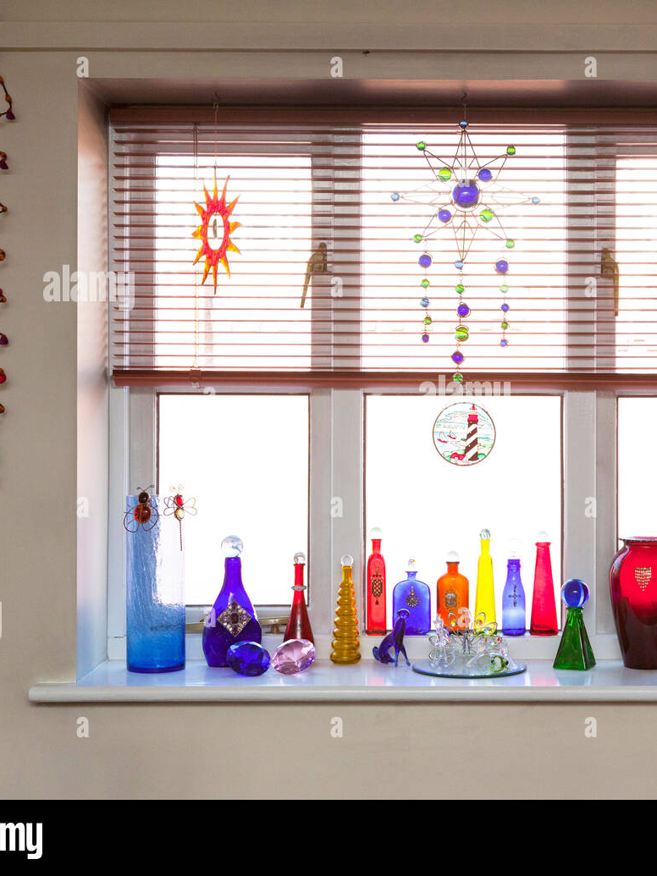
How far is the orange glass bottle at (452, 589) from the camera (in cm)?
202.9
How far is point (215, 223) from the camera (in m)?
2.037
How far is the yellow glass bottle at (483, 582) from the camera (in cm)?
205.5
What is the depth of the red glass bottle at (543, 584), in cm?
203.9
